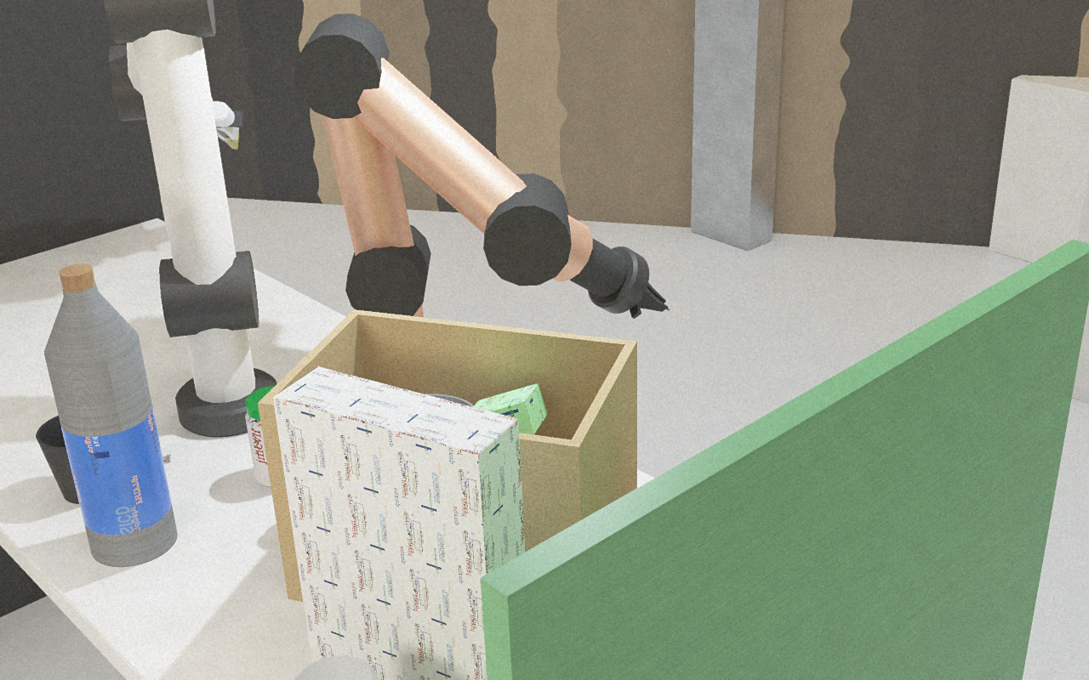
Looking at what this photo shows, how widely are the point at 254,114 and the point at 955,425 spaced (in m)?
3.352

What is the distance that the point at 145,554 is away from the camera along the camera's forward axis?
1301mm

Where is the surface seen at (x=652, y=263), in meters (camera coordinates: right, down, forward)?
(0.295, -0.209, 3.504)

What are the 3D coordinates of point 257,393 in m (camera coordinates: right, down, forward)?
(-0.316, 0.059, 1.407)

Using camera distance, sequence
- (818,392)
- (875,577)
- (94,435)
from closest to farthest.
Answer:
(818,392)
(875,577)
(94,435)

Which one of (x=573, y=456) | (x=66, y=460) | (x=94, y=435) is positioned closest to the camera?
(x=573, y=456)

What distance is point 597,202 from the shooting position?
377.0cm

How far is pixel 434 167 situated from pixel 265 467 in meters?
0.379

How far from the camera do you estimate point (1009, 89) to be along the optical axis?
333.2 cm

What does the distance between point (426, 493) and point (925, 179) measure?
283.6cm

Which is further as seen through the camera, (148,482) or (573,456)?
(148,482)

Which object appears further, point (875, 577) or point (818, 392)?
point (875, 577)

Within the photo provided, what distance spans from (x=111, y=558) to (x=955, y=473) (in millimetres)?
838

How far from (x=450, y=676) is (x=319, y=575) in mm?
137

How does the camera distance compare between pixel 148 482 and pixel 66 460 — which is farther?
pixel 66 460

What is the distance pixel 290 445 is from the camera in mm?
1007

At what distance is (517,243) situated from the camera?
137.8cm

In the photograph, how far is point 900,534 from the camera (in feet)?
2.872

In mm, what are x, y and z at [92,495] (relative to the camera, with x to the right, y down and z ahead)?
(-447, 154, 1264)

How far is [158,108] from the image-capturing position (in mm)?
1361

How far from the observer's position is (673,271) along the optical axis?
3.453 meters

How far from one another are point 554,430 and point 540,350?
90mm

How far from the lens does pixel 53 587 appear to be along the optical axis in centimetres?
128.0
